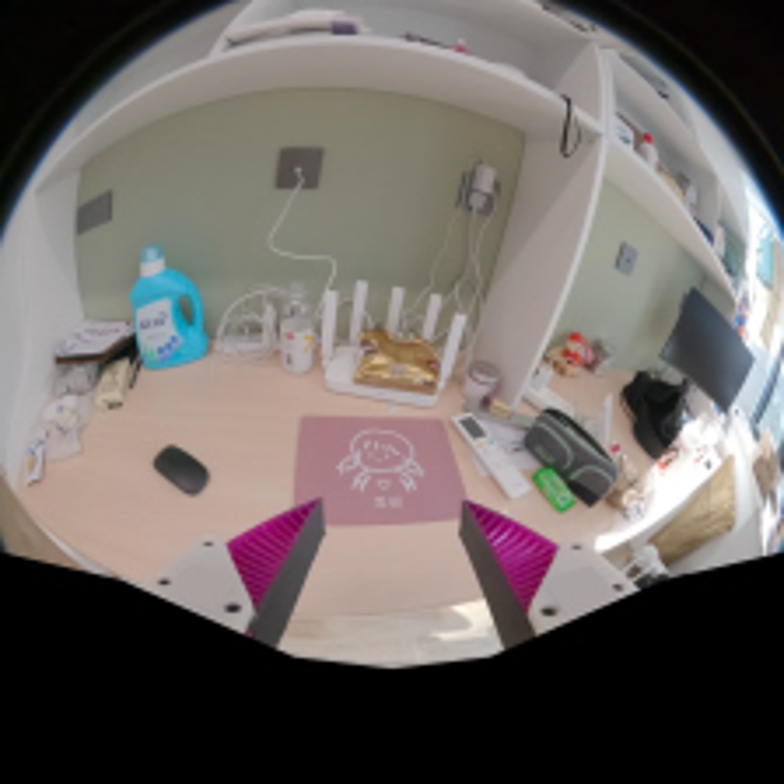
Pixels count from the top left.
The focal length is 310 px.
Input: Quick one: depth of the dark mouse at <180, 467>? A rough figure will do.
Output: That's 37 cm.
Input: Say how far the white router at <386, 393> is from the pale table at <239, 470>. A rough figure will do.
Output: Looks like 30 cm.
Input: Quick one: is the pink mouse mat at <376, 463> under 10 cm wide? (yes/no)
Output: No.
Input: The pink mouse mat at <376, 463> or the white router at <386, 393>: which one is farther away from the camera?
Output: I'd go with the white router.
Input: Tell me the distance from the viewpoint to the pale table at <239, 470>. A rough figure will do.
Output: About 42 cm from the camera.
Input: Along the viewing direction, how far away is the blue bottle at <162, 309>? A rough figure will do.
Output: Roughly 48 cm from the viewpoint.
